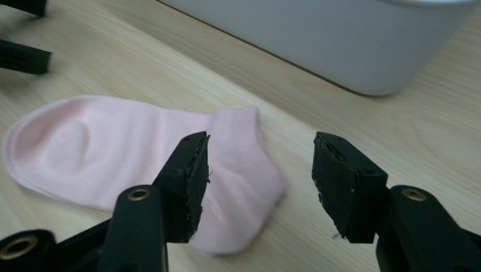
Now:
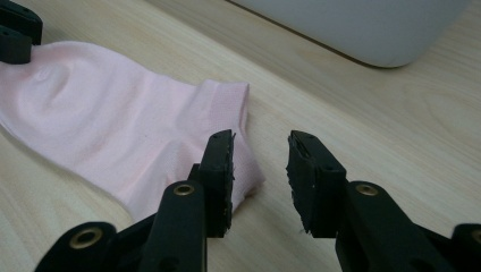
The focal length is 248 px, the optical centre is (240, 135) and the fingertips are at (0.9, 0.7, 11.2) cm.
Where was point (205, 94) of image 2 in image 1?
[220, 121]
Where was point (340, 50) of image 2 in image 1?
[332, 79]
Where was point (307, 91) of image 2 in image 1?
[303, 120]
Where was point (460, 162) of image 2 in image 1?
[446, 187]
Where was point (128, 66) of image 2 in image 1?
[140, 106]
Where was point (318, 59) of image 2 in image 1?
[311, 88]
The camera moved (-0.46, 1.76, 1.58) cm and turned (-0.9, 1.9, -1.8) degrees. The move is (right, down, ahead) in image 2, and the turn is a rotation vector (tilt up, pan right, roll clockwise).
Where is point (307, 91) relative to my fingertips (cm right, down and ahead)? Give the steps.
In image 1: (303, 120)
Lens distortion: small
With the camera's turn undone = (303, 120) rotated by (0.9, -1.9, 1.8) degrees = (295, 118)
Shift in y = 118 - 91 = 27 px
Pixels from centre = 118 - 135 = -17 px
Depth = (focal length * move down - pixels from centre * move ahead) / shift = (248 * 1.76 - (-17) * 1.58) / 27 = (436.48 - (-26.86)) / 27 = 463.34 / 27 = 17.2 cm
Right of the camera = (x - centre x) * depth / focal length = (307 - 240) * 17.2 / 248 = 4.6 cm
Down from the camera = (y - centre y) * depth / focal length = (91 - 135) * 17.2 / 248 = -3.1 cm
From the fingertips = (right, down, depth) - fingertips = (4.6, -3.1, 17.2) - (0.9, 0.7, 11.2) = (3.7, -3.8, 6.0) cm
Between the fingers? no
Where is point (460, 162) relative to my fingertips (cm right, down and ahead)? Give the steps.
In image 1: (446, 187)
Lens distortion: small
With the camera's turn undone = (446, 187) rotated by (0.9, -1.9, 1.8) degrees = (430, 188)
Shift in x = 430 - 460 = -30 px
Pixels from centre = 430 - 240 = 190 px
Depth = (focal length * move right - pixels from centre * move ahead) / shift = (248 * (-0.46) - 190 * 1.58) / (-30) = (-114.08 - 300.2) / (-30) = -414.28 / (-30) = 13.8 cm
Right of the camera ~ 12.4 cm
Down from the camera ~ 1.5 cm
From the fingertips = (right, down, depth) - fingertips = (12.4, 1.5, 13.8) - (0.9, 0.7, 11.2) = (11.5, 0.8, 2.6) cm
Between the fingers? no
